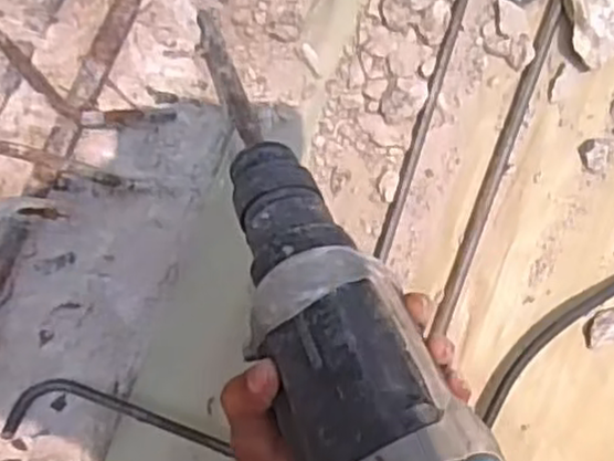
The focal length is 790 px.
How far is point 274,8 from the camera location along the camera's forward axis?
515mm

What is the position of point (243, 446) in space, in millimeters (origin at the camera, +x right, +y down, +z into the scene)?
(-25, 98, 370)

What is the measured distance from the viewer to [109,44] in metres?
0.454

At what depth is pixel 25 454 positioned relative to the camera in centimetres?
49.8

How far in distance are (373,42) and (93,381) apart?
0.265 metres

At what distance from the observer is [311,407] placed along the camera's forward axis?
0.325 meters

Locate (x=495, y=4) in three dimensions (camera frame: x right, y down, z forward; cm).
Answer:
(12.0, -14.1, 49.0)

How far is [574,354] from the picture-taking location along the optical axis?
18.44 inches

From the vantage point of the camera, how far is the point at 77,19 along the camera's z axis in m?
0.474

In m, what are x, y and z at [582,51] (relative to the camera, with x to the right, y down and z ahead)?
(0.170, -0.111, 0.466)

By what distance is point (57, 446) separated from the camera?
51.3cm

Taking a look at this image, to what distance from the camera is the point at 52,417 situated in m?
0.508

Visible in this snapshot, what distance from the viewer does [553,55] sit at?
483 millimetres
